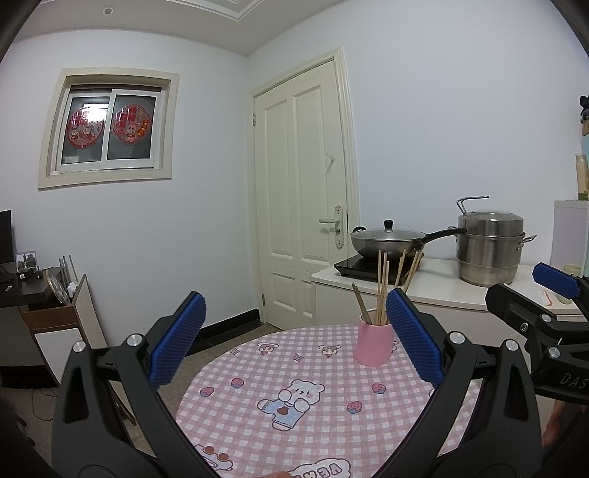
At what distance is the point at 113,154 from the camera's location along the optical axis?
1.12m

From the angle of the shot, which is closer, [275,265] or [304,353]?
[304,353]

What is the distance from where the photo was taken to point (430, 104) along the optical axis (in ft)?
2.78

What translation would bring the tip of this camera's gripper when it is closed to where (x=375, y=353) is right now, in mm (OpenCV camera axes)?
(158, 218, 256)

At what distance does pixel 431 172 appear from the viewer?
35.79 inches

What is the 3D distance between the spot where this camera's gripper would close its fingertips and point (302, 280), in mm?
1448

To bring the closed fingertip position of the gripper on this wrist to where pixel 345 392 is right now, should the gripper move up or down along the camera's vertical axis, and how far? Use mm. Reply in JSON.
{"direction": "down", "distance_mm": 264}

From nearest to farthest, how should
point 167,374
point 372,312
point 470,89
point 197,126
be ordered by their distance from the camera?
point 167,374 < point 372,312 < point 470,89 < point 197,126

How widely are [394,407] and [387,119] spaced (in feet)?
3.87

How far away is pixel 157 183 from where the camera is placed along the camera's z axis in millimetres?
1313

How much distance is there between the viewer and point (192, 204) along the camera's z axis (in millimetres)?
1510

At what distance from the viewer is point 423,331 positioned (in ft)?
0.25

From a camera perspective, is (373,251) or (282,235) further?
(282,235)

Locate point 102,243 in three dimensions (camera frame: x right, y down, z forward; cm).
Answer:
(-122.0, 10.5, 103.8)

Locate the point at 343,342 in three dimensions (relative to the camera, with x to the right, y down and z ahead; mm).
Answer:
(113, 280, 494)

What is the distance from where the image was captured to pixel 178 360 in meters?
0.07

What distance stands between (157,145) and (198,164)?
36.2cm

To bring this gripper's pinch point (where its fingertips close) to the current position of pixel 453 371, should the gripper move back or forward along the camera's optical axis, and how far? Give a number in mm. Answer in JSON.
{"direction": "back", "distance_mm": 81}

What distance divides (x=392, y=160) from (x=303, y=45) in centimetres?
113.7

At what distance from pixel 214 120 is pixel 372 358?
181.2cm

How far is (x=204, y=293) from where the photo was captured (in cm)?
158.3

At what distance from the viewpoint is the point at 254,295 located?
6.264 ft

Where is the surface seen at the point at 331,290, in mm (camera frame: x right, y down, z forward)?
(120, 223, 776)

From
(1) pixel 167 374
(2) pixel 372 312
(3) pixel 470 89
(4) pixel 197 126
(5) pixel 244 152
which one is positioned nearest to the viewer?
(1) pixel 167 374

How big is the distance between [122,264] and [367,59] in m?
1.96

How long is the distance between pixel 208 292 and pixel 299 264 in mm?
738

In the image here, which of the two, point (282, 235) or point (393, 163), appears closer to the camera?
point (393, 163)
